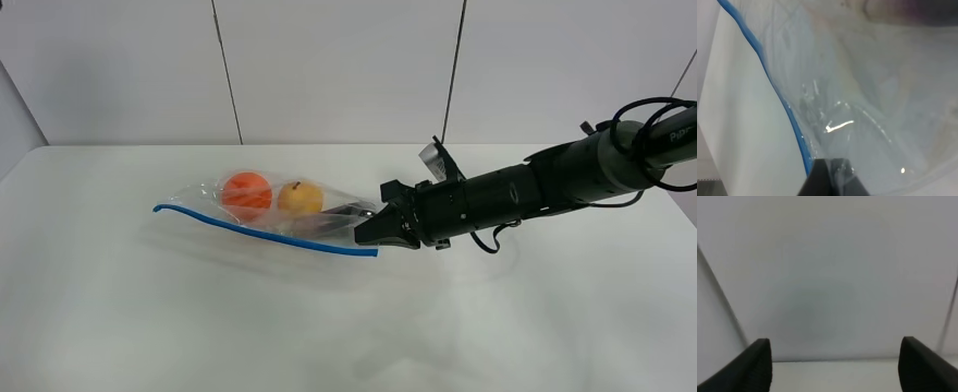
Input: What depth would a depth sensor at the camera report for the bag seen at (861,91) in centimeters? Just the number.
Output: 27.6
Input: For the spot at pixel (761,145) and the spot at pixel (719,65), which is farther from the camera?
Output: spot at pixel (719,65)
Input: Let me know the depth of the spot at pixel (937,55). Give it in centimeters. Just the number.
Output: 22.0
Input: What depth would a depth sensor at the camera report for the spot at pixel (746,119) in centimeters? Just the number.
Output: 45.6
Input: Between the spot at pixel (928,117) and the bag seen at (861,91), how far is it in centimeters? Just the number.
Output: 7.2
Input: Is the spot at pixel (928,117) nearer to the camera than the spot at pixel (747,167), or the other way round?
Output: spot at pixel (928,117)
